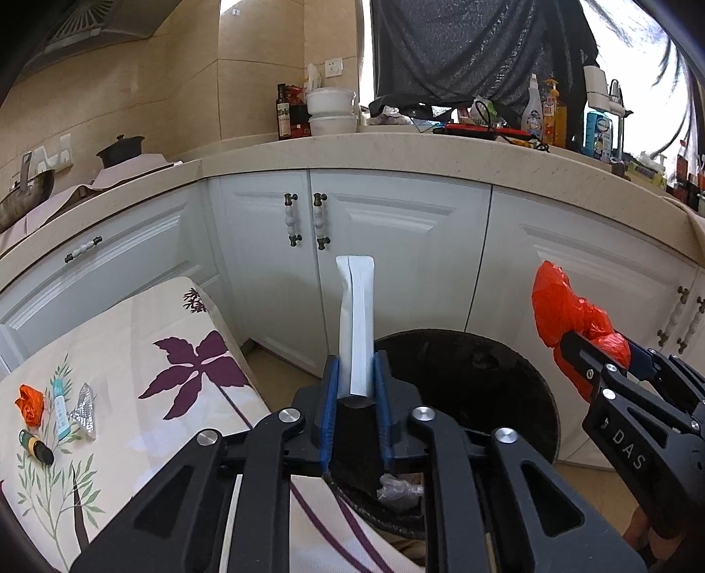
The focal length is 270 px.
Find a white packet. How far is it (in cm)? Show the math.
Pixel: (356, 326)
Edges: (339, 326), (373, 326)
Span in pixels = 373 - 339 = 34 px
True span ≈ 1.6 cm
Depth = focal length * true span / span in pixels = 270 * 1.6 / 34 = 12.7 cm
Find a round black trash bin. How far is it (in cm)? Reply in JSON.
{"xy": [520, 378], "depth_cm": 28.8}
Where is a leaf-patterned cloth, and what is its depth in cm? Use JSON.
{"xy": [131, 334], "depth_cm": 25.0}
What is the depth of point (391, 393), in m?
0.093
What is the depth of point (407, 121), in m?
0.793
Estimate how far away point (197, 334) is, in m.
0.254
